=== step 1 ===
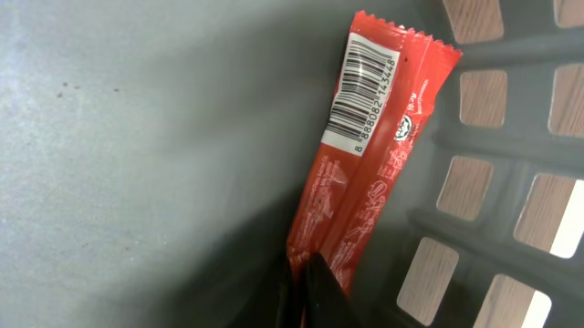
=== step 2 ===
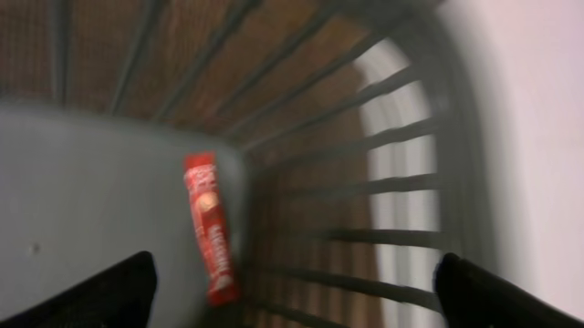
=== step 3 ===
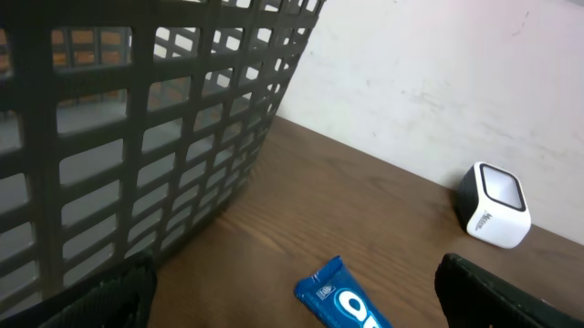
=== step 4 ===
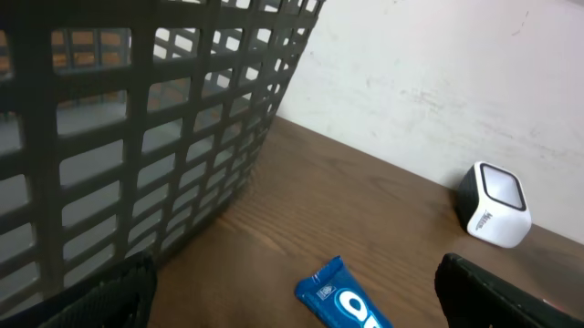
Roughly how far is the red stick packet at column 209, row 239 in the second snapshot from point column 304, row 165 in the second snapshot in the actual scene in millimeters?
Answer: ~123 mm
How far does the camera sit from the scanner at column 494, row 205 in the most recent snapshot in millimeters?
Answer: ~451 mm
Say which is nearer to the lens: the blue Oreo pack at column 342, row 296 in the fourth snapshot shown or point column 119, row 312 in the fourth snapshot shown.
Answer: point column 119, row 312 in the fourth snapshot shown
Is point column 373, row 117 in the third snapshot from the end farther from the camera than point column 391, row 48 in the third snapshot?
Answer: no
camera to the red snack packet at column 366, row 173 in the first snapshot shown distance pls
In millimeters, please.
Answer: ~93 mm
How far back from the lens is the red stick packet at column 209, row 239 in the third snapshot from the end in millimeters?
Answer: ~300 mm
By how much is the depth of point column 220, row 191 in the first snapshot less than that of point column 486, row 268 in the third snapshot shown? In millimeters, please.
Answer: 333 mm
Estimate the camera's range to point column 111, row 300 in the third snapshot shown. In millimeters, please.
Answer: ~78 mm
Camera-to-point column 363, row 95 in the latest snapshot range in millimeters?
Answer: ~571 mm
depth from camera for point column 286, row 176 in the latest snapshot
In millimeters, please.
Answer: ~449 mm
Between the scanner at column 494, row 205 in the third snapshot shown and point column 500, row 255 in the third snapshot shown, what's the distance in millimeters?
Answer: ~79 mm
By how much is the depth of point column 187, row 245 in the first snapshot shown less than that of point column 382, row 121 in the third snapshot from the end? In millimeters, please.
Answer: 133 mm
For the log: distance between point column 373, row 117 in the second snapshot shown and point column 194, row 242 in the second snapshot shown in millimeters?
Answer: ~207 mm
